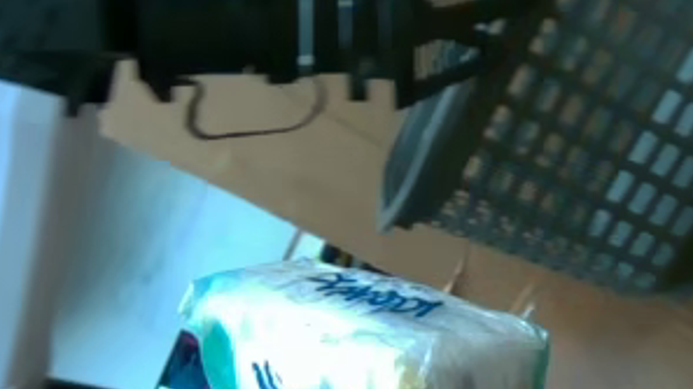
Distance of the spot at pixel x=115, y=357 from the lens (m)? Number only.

4.151

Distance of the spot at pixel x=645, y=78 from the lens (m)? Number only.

0.574

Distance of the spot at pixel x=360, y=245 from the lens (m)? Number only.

0.985

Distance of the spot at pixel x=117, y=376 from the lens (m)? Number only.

4.159

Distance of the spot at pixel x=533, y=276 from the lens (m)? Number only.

1.013

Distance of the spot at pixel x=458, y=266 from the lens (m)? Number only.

0.998

